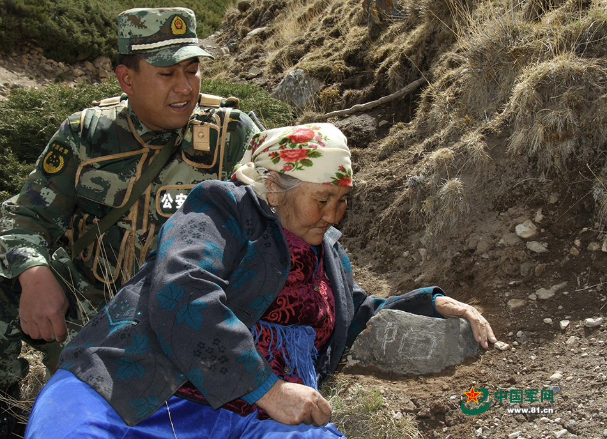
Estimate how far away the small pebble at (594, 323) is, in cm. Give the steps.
Opposite edges: (583, 323), (602, 321)
True span ≈ 9.6 cm
Span in pixels = sqrt((602 - 583)^2 + (323 - 321)^2) = 19 px
Focal length ≈ 480 px
Depth = focal length * true span / span in pixels = 480 * 9.6 / 19 = 242.5 cm
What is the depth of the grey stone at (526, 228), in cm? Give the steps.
Opposite edges: (517, 235), (534, 224)
True span ≈ 12.7 cm
Span in pixels = sqrt((534 - 517)^2 + (235 - 224)^2) = 20 px
Depth = focal length * true span / span in pixels = 480 * 12.7 / 20 = 304.8 cm
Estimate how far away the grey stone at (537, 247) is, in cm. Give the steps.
Opposite edges: (526, 246), (547, 249)
True span ≈ 13.4 cm
Span in pixels = sqrt((547 - 526)^2 + (249 - 246)^2) = 21 px
Depth = focal length * true span / span in pixels = 480 * 13.4 / 21 = 306.3 cm
